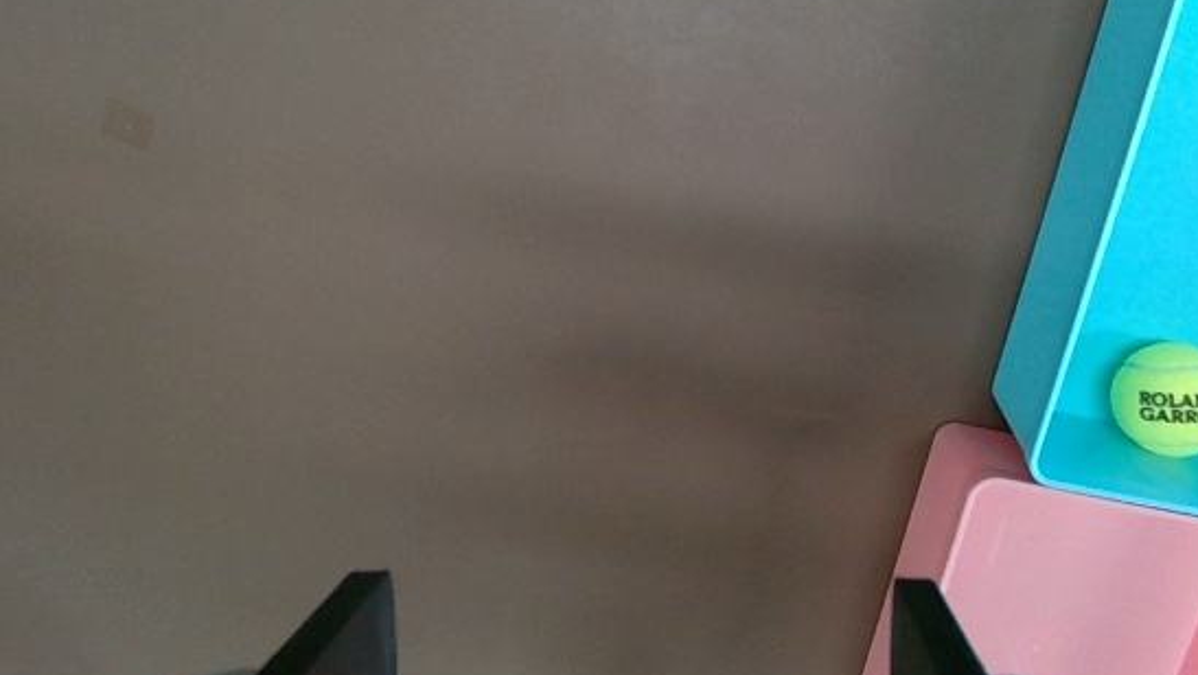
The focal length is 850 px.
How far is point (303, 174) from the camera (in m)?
0.518
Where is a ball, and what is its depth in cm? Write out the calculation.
Position in the image: (1177, 397)
Edges: (1173, 342), (1173, 456)
Apparent size = 456 − 342 = 114 px
Actual size ≈ 6.8 cm
Distance = focal length × actual size / apparent size = 850 × 6.8 / 114 = 50.7 cm
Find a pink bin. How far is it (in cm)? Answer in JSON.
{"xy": [1074, 590], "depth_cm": 58.2}
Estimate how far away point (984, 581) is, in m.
0.581
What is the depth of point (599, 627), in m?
0.592
